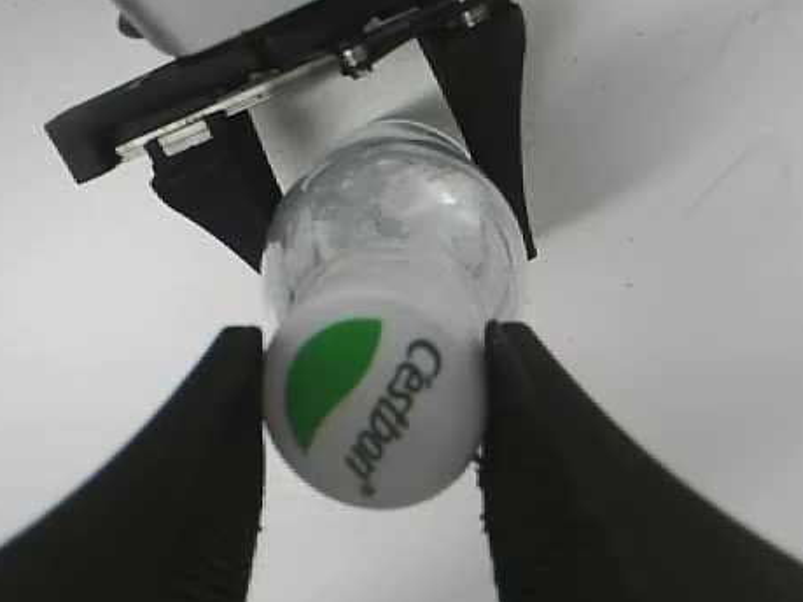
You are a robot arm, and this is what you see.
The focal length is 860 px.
horizontal and vertical end effector correction for the bottle located at (391, 223): 0.3 cm to the right, 0.9 cm up
forward distance from the fingertips along the gripper's pointing direction to the bottle located at (391, 223): 3.8 cm
end effector tip to the cap located at (373, 408) distance: 1.6 cm
